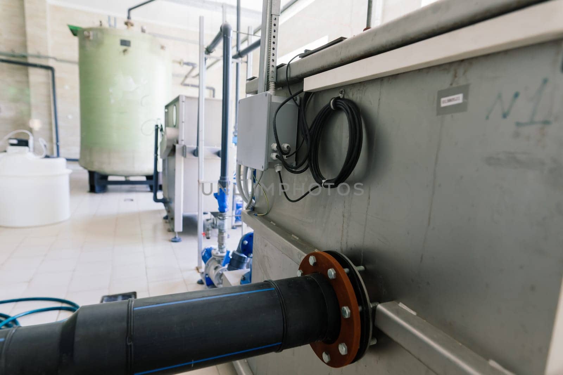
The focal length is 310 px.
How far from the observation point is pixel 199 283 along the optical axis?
2.07 metres

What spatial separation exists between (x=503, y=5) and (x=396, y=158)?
0.84 ft

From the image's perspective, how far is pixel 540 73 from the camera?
1.16ft

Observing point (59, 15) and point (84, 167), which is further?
point (59, 15)

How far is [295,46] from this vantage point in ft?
15.1

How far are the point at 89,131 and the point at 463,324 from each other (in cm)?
488

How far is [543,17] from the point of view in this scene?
32 centimetres

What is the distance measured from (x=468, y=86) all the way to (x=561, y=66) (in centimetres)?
11

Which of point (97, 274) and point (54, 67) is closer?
point (97, 274)

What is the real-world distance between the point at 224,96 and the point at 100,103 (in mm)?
3192

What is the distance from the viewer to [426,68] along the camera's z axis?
19.4 inches

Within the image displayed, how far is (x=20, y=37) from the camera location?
5.49 m

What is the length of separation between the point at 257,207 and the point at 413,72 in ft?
2.59

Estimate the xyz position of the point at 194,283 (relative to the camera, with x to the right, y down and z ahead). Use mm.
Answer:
(-583, 641, 2076)

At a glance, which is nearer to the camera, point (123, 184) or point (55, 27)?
point (123, 184)

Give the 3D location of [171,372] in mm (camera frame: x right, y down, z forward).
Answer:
(-181, 305, 511)

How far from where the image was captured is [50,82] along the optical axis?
5.69 meters

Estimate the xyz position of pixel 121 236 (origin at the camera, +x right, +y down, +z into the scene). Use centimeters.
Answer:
(-150, 45, 290)

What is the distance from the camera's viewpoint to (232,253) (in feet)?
5.65

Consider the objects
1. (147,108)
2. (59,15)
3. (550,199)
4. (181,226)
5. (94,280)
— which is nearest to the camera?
(550,199)

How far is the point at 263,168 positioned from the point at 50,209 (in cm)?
314

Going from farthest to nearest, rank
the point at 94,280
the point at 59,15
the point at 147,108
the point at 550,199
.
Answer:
the point at 59,15
the point at 147,108
the point at 94,280
the point at 550,199

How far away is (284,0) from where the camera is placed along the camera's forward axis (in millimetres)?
3461
